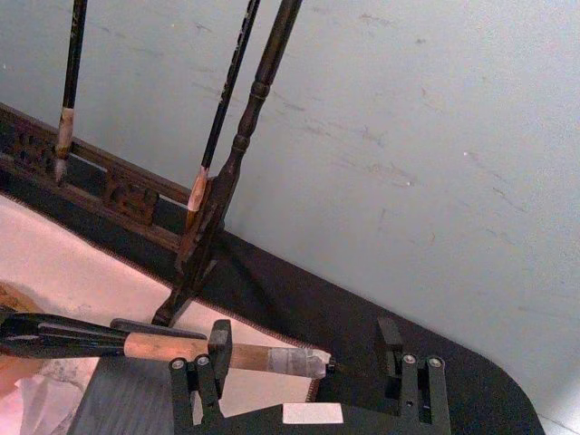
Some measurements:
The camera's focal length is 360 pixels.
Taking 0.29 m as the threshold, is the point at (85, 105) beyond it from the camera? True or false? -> True.
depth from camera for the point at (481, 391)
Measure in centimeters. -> It's 37.4 cm away.
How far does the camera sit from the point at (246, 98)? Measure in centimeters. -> Estimated at 41.0 cm.
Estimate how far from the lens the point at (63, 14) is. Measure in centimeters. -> Around 43.6 cm.
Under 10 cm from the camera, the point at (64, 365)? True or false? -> False.
